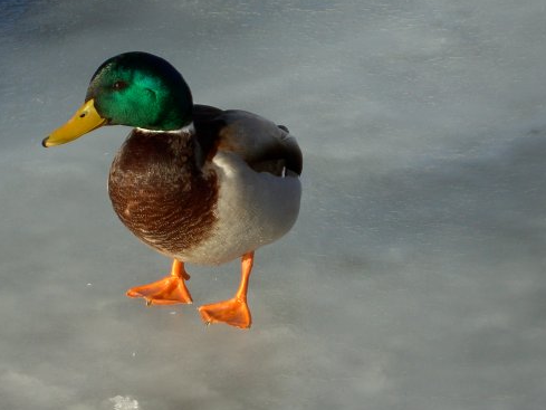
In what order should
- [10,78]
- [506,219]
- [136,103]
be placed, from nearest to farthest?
1. [136,103]
2. [506,219]
3. [10,78]

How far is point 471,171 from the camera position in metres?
3.59

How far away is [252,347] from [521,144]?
4.52 ft

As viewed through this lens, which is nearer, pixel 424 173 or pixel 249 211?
pixel 249 211

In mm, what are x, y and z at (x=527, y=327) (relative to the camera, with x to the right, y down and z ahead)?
(683, 329, 2932)

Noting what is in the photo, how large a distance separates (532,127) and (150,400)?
6.06 ft

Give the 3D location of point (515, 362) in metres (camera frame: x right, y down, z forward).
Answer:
(0.62, 0.40, 2.81)

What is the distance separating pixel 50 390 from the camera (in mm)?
2716

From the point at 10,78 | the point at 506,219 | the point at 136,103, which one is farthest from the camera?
the point at 10,78

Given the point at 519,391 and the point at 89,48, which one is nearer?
the point at 519,391

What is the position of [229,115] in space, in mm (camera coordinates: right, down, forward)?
(-116, -238, 2908)

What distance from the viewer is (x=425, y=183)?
352cm

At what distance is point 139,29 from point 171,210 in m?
1.97

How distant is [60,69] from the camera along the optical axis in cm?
417

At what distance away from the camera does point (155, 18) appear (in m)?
4.56

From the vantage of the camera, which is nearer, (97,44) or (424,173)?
(424,173)

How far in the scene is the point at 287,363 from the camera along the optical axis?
2.84 m

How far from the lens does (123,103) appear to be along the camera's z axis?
105 inches

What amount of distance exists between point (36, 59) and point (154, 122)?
1713 mm

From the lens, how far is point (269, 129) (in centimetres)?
295

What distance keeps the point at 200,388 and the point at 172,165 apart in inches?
22.2

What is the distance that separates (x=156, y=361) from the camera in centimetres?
284

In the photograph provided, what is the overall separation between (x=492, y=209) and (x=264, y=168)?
89 cm
